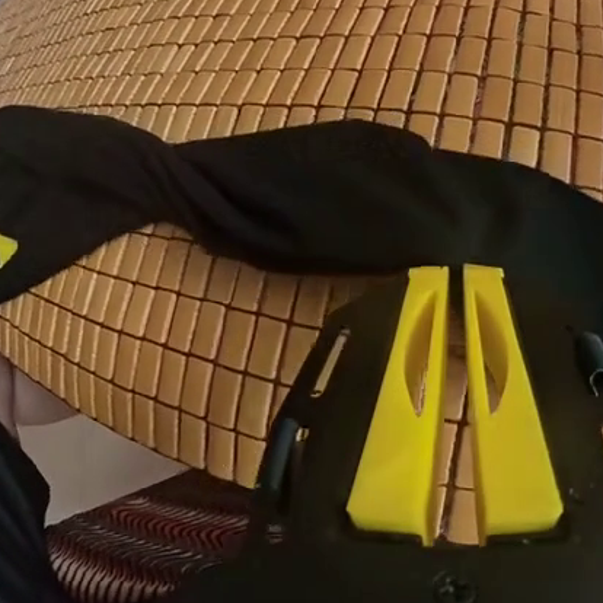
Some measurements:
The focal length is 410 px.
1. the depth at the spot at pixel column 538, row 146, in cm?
19.5 centimetres
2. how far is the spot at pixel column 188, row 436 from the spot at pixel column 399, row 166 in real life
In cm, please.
20.5 centimetres
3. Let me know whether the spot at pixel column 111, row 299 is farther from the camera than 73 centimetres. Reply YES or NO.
NO
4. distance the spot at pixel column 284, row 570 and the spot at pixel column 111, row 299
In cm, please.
28.1 centimetres
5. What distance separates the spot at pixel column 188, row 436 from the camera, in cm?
25.7 centimetres
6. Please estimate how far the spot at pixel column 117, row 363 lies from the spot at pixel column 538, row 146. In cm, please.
30.8 centimetres
